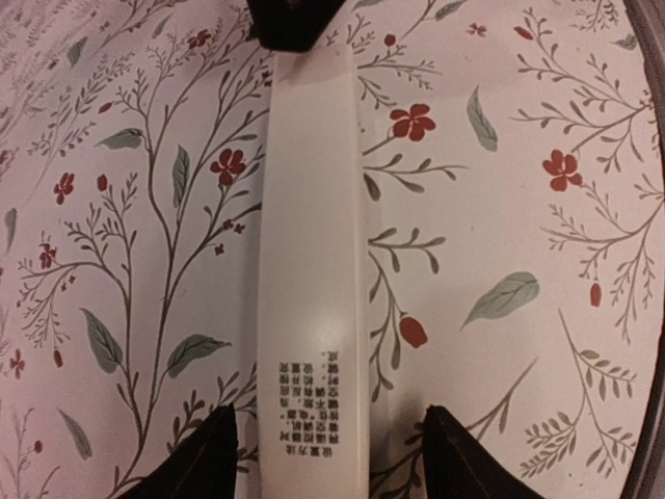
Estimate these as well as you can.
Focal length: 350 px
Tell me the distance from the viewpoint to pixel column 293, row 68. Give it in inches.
4.3 in.
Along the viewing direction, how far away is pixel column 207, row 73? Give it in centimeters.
15.0 cm.
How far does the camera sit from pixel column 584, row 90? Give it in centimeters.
12.5 cm.
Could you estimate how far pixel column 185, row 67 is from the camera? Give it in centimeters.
15.4 cm.
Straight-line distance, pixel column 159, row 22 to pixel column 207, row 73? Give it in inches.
2.9 in.
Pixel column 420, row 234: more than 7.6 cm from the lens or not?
Yes.
